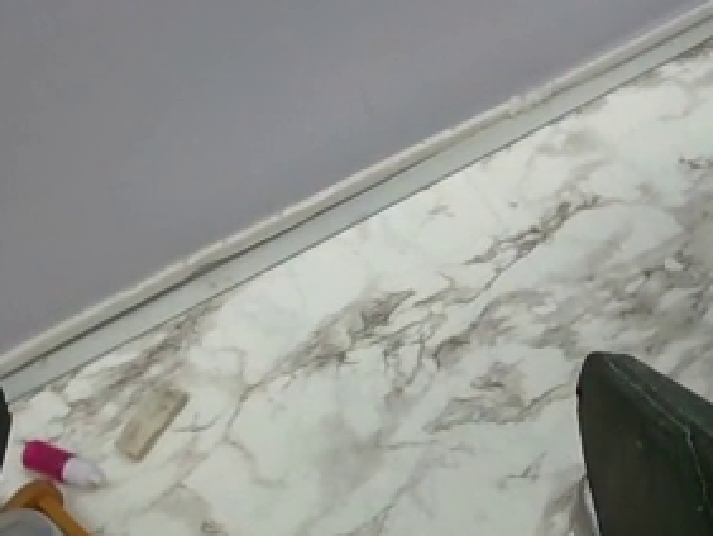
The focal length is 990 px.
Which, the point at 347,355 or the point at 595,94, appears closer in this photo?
the point at 347,355

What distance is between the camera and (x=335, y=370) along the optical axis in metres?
0.659

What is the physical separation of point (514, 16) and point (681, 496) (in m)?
0.616

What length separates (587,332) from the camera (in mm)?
635

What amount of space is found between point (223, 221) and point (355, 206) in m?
0.097

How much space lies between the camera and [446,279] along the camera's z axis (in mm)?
678

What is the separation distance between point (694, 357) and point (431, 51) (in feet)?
0.869

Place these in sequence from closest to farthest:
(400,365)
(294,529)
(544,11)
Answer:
(294,529) < (400,365) < (544,11)

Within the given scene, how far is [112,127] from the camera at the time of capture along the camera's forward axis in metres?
0.613

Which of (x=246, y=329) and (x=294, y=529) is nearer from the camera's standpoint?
(x=294, y=529)

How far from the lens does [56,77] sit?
22.36 inches

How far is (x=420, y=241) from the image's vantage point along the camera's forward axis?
69.8 cm

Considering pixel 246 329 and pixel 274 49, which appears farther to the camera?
pixel 246 329

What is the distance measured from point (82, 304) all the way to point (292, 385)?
177 mm

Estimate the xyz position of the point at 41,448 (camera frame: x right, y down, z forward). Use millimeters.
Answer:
(-210, 120, 658)

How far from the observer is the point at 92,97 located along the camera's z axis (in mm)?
589

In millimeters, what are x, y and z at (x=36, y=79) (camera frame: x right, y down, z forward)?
(-184, -108, 564)

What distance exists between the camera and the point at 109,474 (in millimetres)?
656

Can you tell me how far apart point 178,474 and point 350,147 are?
0.847 feet

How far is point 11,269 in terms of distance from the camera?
667 millimetres

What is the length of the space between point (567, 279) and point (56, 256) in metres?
0.345

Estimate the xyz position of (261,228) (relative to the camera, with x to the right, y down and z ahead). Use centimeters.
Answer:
(-7.0, -2.9, 73.0)

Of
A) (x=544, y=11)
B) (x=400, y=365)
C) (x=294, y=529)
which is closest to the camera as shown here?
(x=294, y=529)
